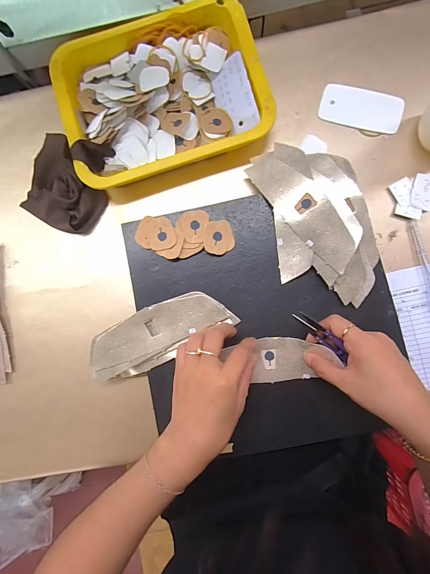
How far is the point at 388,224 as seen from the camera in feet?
1.21

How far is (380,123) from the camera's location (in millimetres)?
376

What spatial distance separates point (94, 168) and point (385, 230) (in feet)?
1.24

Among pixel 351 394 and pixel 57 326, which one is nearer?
pixel 351 394

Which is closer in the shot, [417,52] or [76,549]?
[76,549]

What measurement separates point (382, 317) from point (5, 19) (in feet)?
2.02

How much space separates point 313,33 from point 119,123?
0.958 feet

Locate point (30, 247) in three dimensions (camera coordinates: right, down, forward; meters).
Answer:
(-0.252, -0.054, 0.396)

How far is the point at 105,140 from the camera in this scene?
35.9cm

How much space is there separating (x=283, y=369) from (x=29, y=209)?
39.4cm

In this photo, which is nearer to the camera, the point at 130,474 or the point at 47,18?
the point at 130,474

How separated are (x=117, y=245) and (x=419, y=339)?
1.326 feet

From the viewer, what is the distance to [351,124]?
15.02 inches

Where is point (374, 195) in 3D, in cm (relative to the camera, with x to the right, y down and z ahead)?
(20.7, -11.8, 37.4)

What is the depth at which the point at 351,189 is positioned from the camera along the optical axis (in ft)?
1.11

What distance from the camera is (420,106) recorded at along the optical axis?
368 mm

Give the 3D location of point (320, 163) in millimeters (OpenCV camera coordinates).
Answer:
(127, -150, 350)

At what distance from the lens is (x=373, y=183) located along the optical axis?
14.77 inches

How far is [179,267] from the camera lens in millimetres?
362

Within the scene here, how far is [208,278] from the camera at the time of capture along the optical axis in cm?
35.9

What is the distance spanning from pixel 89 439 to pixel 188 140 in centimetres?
40.6
